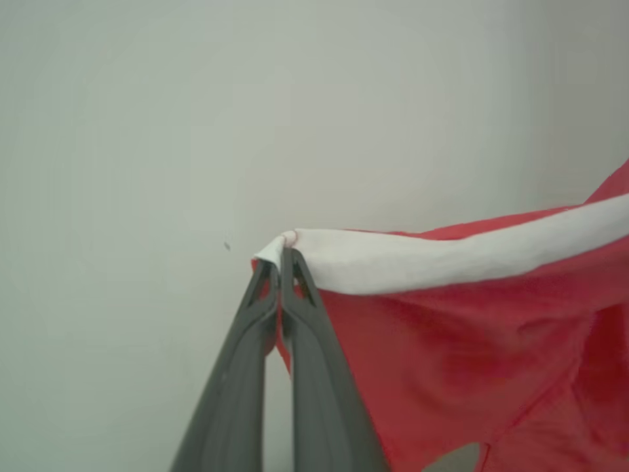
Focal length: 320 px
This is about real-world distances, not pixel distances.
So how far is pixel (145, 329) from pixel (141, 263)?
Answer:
about 62 mm
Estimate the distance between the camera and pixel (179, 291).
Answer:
about 280 mm
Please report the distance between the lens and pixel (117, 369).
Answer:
about 266 mm
